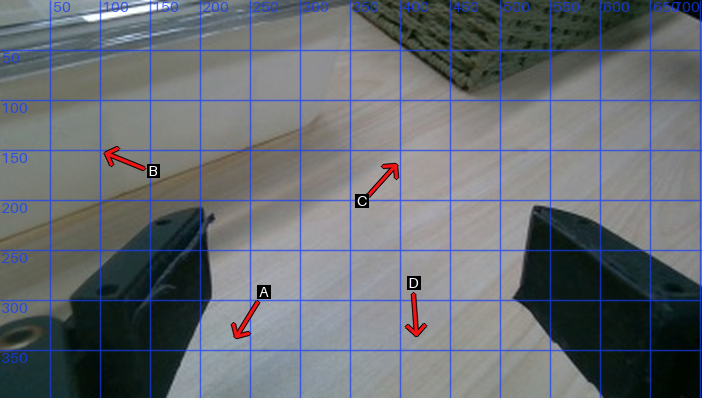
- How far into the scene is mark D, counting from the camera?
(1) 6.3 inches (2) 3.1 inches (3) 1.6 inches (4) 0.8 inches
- 1
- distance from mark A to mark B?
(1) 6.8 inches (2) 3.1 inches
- 2
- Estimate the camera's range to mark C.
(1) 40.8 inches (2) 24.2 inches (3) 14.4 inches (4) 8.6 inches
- 4
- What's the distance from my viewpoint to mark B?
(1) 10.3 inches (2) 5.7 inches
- 2
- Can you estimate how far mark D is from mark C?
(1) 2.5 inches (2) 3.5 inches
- 2
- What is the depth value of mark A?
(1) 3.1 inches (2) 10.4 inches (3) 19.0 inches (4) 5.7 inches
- 4
